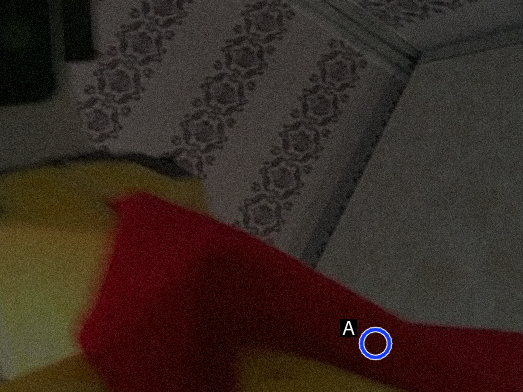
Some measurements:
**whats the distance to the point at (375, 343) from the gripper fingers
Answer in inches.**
around 1.2 inches

